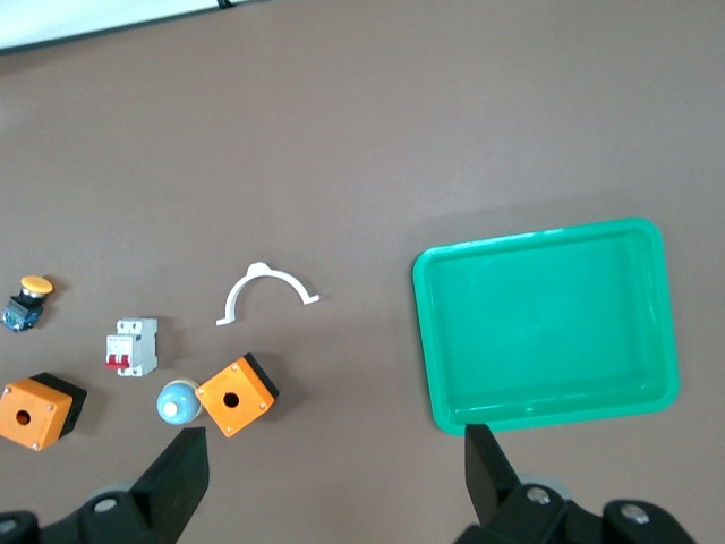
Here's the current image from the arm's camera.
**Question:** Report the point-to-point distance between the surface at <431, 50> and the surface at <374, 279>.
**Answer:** about 0.328 metres

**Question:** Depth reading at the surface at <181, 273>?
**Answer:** about 0.643 metres

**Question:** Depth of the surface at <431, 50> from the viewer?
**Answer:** about 0.605 metres

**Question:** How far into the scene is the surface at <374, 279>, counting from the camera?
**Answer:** about 0.627 metres

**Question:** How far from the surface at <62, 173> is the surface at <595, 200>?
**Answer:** about 0.770 metres

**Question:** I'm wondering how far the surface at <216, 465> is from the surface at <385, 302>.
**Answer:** about 0.355 metres

